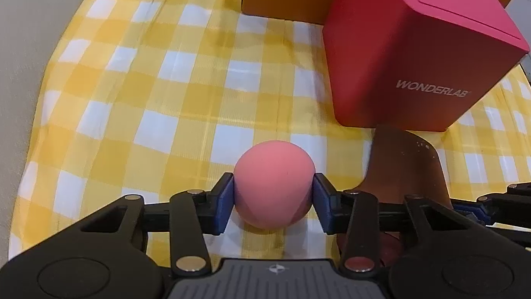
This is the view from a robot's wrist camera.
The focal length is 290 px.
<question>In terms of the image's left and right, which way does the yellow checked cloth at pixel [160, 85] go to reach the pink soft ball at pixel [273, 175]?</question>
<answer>Right</answer>
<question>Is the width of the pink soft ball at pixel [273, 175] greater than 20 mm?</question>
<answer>Yes</answer>
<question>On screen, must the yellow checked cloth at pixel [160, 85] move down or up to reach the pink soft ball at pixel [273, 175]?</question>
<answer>Down</answer>
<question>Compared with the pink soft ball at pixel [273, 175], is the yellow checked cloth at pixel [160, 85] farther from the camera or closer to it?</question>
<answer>Farther</answer>
